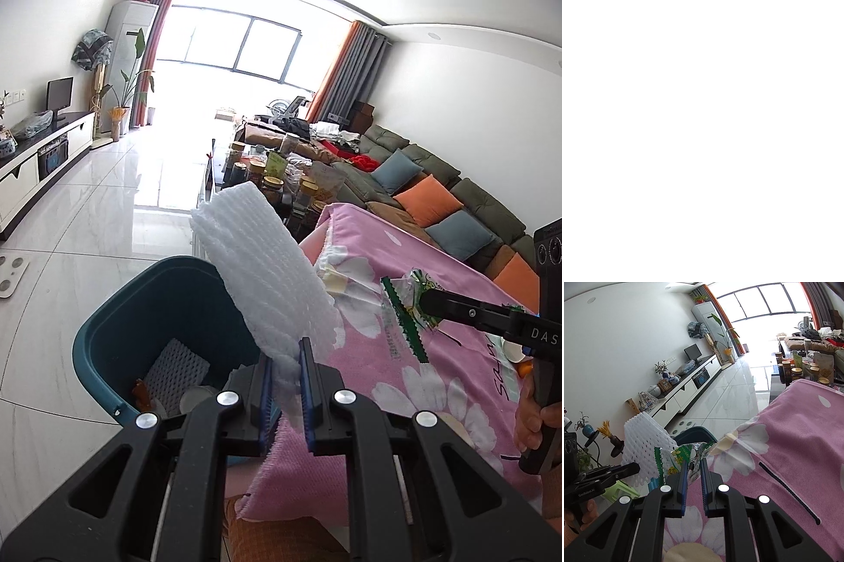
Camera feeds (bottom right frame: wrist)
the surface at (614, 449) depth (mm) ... 1212
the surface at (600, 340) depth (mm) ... 1070
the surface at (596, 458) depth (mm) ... 1108
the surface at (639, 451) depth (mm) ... 194
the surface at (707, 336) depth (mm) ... 2487
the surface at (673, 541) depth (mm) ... 111
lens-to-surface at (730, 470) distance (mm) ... 170
